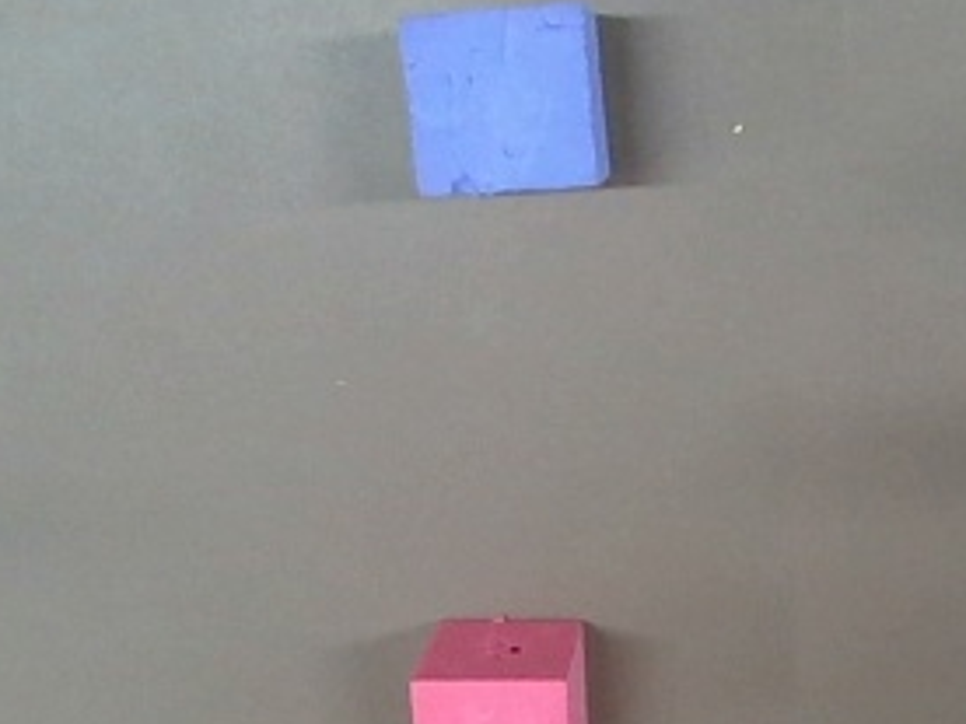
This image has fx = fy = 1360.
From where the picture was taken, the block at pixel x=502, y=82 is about 0.448 meters away.
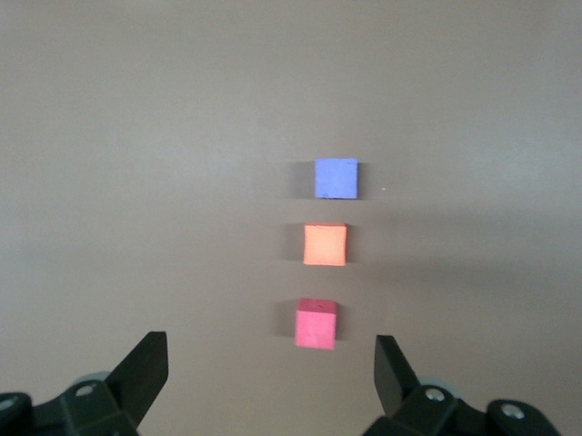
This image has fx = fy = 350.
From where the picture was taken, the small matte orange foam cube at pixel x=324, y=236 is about 0.550 meters away.
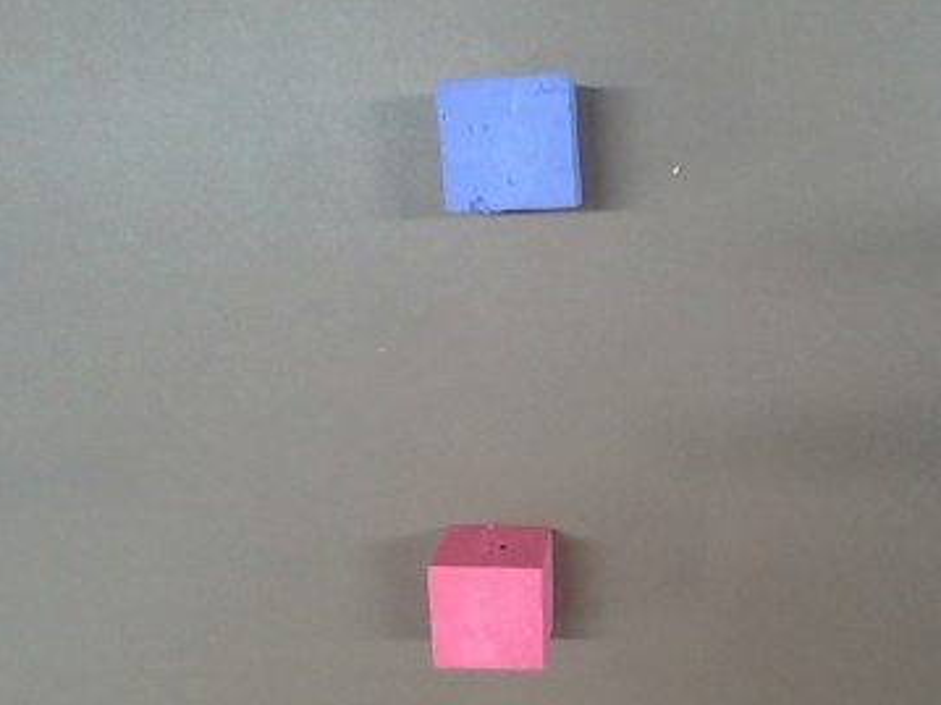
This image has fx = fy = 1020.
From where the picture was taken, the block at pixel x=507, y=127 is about 0.464 meters away.
